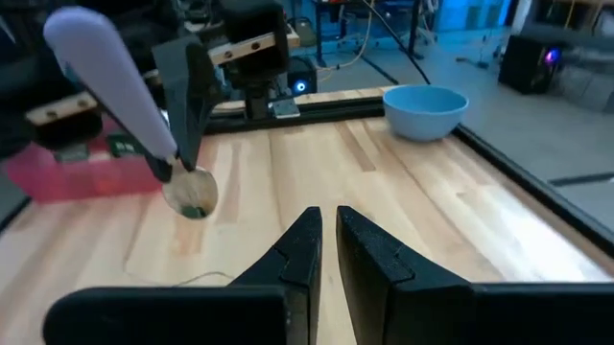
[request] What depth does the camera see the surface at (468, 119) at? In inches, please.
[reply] 103.0 in
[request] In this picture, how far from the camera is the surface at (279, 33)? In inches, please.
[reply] 8.4 in
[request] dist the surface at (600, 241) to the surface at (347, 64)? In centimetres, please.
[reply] 395.2 cm
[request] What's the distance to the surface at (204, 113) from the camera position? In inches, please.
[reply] 8.4 in
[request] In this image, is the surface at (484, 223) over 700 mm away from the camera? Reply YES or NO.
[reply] NO
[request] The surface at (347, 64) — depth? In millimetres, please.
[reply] 4016 mm
